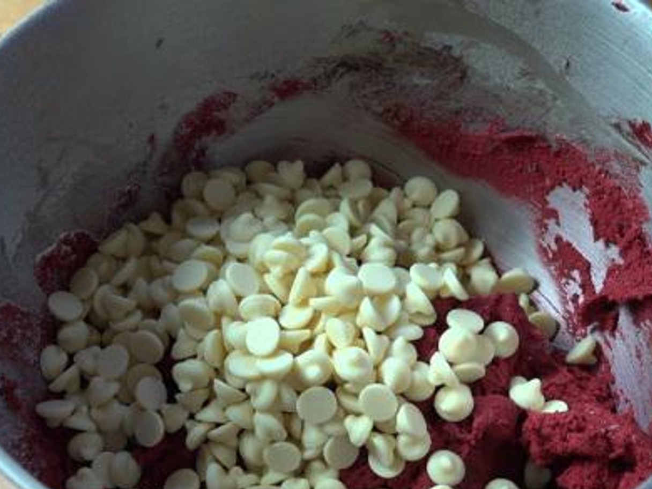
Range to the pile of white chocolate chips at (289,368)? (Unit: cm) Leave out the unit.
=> 46.5
